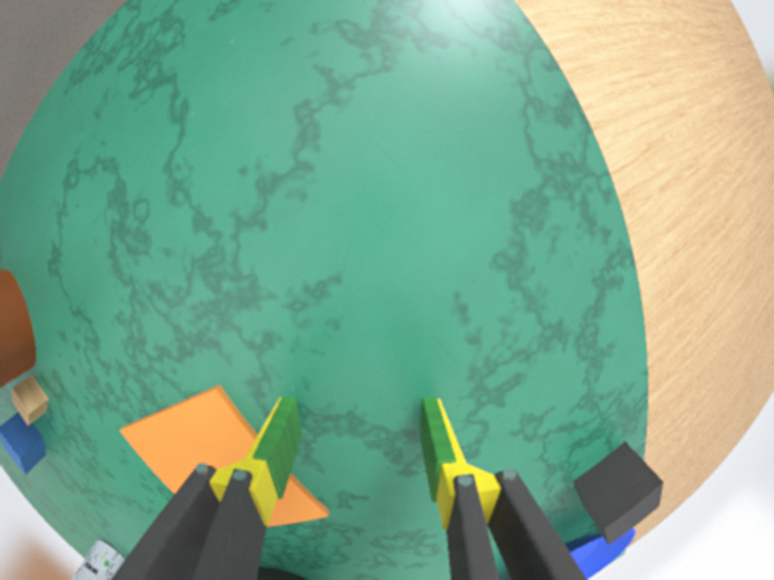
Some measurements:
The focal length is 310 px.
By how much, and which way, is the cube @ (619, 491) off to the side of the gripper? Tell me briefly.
Probably 167 millimeters right.
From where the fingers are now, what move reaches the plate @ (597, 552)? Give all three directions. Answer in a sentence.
That's 264 millimeters right, 261 millimeters down and 3 millimeters forward.
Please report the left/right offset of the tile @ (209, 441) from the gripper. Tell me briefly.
84 millimeters left, more or less.
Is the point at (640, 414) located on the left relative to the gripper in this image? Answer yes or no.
no
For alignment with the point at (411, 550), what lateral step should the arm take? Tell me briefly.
About 32 millimeters right.
